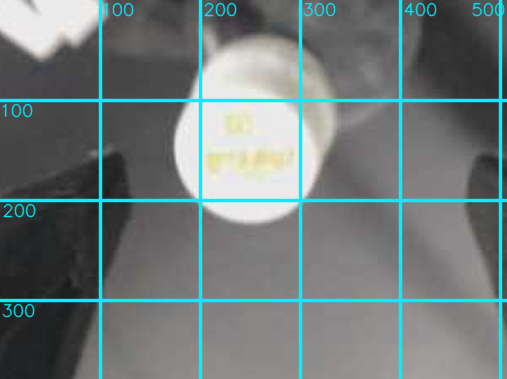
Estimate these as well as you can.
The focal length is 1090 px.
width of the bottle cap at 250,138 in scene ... 31 millimeters.
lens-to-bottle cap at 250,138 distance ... 226 millimeters.
